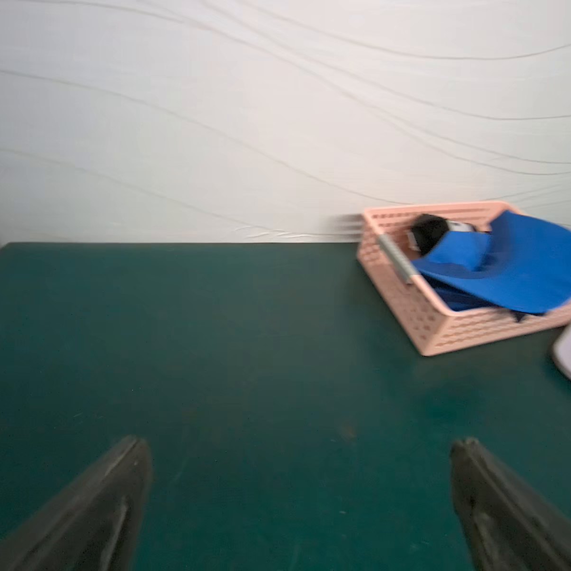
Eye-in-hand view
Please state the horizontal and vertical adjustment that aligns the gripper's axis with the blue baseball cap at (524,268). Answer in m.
It's 0.257 m right and 0.069 m down.
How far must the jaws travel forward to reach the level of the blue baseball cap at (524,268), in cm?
26.5 cm forward.
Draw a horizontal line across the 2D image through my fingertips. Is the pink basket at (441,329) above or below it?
In the 2D image, the pink basket at (441,329) is above the fingertips.
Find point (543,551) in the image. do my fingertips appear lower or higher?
In the image, the fingertips appear higher than point (543,551).
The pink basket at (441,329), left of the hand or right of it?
Right, as far as I can tell.
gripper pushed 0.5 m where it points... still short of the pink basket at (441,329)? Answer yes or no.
no
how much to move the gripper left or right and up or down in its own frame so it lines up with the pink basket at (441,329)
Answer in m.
You'd move 0.158 m right and 0.121 m down.
